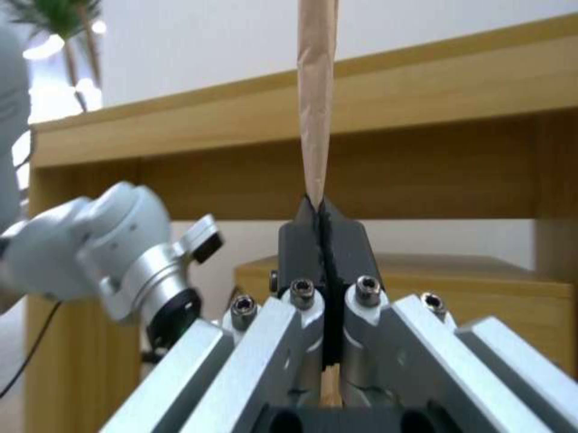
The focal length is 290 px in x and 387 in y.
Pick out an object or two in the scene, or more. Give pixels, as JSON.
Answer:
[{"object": "stick", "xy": [315, 89]}]

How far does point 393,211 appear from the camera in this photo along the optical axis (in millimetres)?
782

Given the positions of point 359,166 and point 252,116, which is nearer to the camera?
point 252,116

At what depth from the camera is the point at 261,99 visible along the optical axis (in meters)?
0.551

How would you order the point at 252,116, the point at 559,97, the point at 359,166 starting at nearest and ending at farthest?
the point at 559,97
the point at 252,116
the point at 359,166

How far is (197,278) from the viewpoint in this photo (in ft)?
4.253

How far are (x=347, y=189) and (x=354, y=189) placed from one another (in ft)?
0.065

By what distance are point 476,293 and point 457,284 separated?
0.031 metres

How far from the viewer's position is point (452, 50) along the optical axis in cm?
44.6

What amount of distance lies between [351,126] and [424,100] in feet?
0.389

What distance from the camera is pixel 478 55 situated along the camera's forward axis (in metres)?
0.436

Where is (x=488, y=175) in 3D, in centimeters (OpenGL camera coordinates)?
(47.8, 7.3, -69.8)

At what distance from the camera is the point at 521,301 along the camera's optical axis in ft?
1.491

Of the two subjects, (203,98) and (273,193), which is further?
(273,193)

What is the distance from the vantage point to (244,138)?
0.567 m

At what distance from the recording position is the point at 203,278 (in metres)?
1.297

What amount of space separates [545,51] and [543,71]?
21mm

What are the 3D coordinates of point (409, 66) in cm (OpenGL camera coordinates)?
(19.2, 18.0, -46.9)
